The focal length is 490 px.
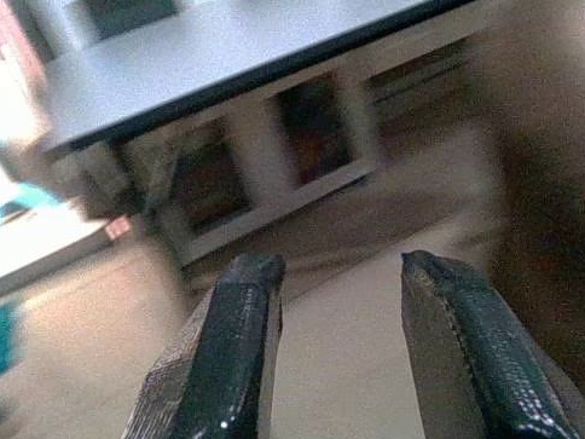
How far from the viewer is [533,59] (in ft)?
1.568

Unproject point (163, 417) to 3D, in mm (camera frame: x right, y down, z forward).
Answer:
(-16, 24, 60)

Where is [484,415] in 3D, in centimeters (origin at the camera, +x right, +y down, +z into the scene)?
(2.3, 2.4, 6.0)

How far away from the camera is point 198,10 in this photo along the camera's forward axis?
41.28 inches

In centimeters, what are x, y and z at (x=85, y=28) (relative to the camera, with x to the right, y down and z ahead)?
(-44.5, -41.0, 107.2)

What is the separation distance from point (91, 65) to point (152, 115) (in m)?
0.371

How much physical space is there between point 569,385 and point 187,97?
0.550 metres

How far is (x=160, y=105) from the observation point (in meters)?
0.557

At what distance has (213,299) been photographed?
0.255 feet

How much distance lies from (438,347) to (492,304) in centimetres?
1.1

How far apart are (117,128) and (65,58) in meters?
0.563

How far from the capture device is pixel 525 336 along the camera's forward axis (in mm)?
67

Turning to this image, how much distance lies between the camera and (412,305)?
9.0 cm

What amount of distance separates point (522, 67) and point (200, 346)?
505 millimetres

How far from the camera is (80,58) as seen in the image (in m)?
0.944

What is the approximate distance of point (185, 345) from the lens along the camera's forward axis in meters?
0.071

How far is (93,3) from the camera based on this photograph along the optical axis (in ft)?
3.469
